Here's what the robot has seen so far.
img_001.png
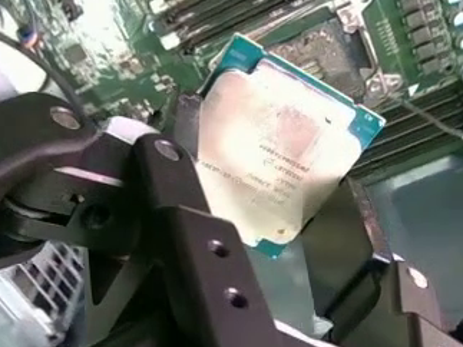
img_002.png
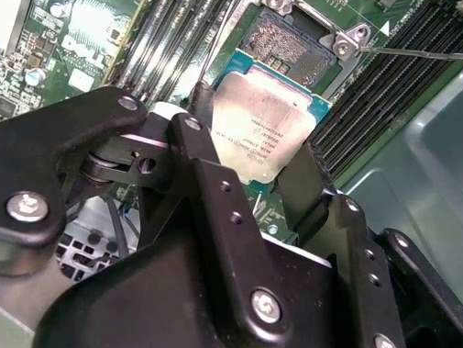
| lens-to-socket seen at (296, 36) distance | 20.0 centimeters |
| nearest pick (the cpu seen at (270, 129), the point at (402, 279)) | the point at (402, 279) |
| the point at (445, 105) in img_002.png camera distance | 21.6 centimeters |
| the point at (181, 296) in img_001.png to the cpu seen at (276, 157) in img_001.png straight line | 7.8 centimeters |
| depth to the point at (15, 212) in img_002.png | 6.1 centimeters |
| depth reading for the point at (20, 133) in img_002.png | 7.7 centimeters |
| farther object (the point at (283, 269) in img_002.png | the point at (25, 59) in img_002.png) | the point at (25, 59) in img_002.png |
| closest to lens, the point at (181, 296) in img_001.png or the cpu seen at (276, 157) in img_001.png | the point at (181, 296) in img_001.png |
